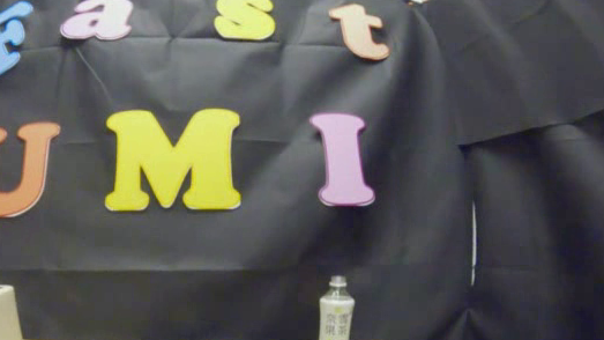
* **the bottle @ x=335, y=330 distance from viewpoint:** 557 millimeters
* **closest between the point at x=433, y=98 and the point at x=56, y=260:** the point at x=56, y=260
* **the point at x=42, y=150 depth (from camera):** 795 millimeters
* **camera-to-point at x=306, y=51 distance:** 1113 millimeters
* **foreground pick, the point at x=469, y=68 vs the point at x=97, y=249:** the point at x=97, y=249
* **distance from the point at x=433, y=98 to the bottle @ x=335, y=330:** 911 millimeters
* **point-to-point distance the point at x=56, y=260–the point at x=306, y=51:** 984 millimeters
